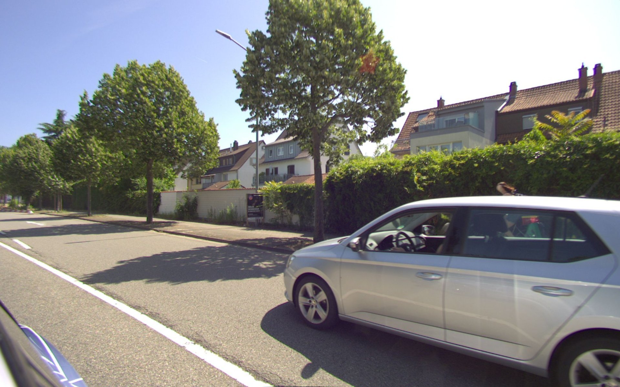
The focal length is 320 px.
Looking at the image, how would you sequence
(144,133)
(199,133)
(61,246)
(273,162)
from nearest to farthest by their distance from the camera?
1. (61,246)
2. (199,133)
3. (144,133)
4. (273,162)

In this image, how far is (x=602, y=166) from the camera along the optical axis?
698 centimetres

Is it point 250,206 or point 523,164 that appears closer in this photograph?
point 523,164

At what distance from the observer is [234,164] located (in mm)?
53933

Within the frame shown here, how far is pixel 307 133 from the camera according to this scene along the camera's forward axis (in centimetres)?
993

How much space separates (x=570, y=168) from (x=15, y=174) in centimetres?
5371

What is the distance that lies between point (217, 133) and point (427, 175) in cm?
1256

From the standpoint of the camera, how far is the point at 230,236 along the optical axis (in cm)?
1452

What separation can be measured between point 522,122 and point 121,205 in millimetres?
36291

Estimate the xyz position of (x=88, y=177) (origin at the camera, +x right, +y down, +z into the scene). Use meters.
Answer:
(-16.06, -1.05, 23.86)

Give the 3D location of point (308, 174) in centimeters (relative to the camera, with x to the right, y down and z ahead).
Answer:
(37, -199, 3707)

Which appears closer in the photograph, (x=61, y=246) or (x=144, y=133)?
(x=61, y=246)

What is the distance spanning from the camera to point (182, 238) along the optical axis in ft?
43.5

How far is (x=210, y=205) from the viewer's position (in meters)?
19.7

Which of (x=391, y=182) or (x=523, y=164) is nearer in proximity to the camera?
(x=523, y=164)

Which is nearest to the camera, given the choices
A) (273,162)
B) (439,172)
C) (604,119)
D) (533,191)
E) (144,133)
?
(533,191)

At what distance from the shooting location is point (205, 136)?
55.0 ft

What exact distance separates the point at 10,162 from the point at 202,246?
55.4m

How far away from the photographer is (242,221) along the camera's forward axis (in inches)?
678

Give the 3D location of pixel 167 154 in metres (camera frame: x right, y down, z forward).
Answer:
(-7.40, -1.96, 17.28)

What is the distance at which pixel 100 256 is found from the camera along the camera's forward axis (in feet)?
30.6

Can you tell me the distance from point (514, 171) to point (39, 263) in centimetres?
1232

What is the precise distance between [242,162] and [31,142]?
3289cm
